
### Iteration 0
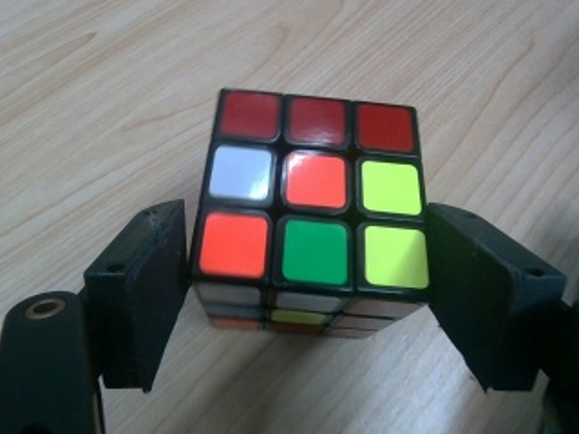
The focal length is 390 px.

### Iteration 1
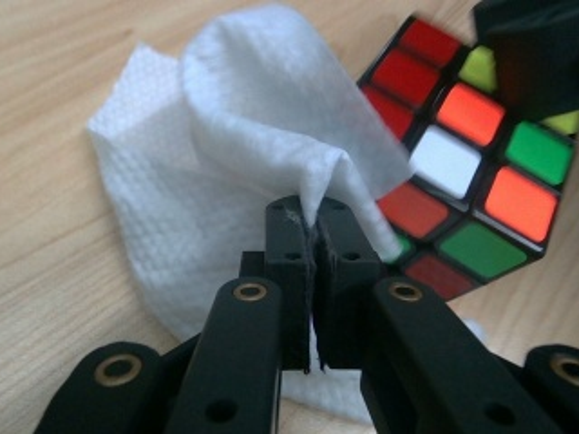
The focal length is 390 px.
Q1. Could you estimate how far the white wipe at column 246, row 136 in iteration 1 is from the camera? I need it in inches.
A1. The white wipe at column 246, row 136 in iteration 1 appears at a camera distance of 3.5 inches.

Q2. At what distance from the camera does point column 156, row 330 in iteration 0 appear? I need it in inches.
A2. The estimated depth of point column 156, row 330 in iteration 0 from the camera is 3.1 inches.

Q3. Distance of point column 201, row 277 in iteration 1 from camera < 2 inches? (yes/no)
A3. no

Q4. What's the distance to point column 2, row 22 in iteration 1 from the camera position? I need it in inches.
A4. The distance from the camera to point column 2, row 22 in iteration 1 comes out to 6.2 inches.

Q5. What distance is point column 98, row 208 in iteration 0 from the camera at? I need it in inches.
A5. From the lens, point column 98, row 208 in iteration 0 is about 5.9 inches away.

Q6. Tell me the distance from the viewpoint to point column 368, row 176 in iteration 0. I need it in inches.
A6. The picture puts point column 368, row 176 in iteration 0 at a depth of 3.7 inches.

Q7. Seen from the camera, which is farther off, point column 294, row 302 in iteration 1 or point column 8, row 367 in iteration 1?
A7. Seen from the camera, of point column 294, row 302 in iteration 1 and point column 8, row 367 in iteration 1 the further one is point column 8, row 367 in iteration 1.

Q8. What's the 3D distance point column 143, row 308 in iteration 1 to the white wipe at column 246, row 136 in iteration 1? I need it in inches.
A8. The real-world distance between point column 143, row 308 in iteration 1 and the white wipe at column 246, row 136 in iteration 1 is approximately 2.5 inches.

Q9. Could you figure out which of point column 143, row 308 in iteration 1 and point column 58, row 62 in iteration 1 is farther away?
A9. Between point column 143, row 308 in iteration 1 and point column 58, row 62 in iteration 1, the greater distance from the camera belongs to point column 58, row 62 in iteration 1.

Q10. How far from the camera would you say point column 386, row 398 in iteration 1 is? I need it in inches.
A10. The camera sees point column 386, row 398 in iteration 1 at a depth of 2.4 inches.

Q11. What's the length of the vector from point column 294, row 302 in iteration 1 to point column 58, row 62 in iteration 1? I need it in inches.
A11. A straight line from point column 294, row 302 in iteration 1 to point column 58, row 62 in iteration 1 would be 5.8 inches long.

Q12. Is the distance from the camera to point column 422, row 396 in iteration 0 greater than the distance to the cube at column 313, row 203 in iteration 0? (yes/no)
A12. yes

